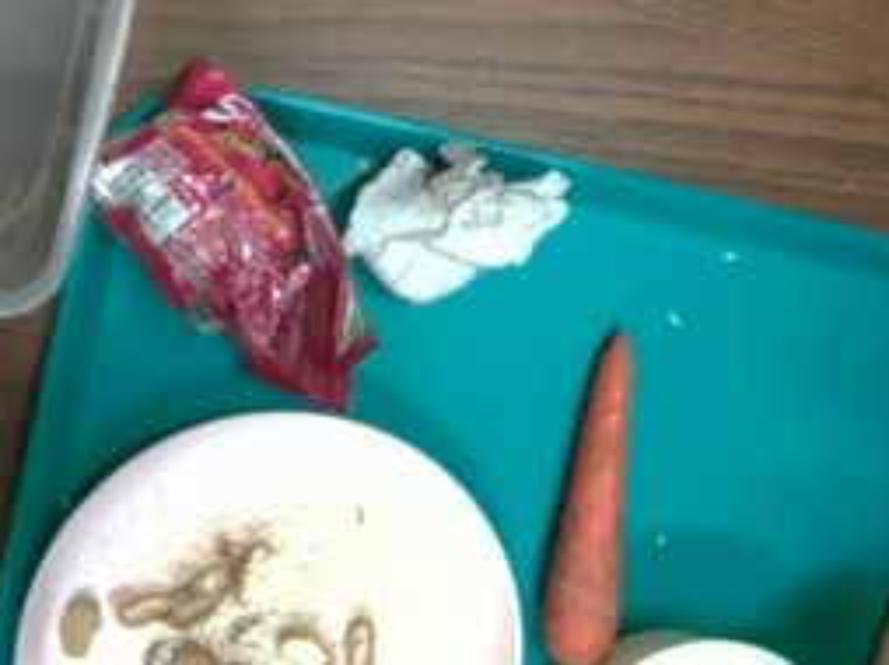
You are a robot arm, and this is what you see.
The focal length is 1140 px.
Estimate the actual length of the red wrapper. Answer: 5 inches
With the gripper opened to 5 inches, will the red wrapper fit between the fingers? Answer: yes
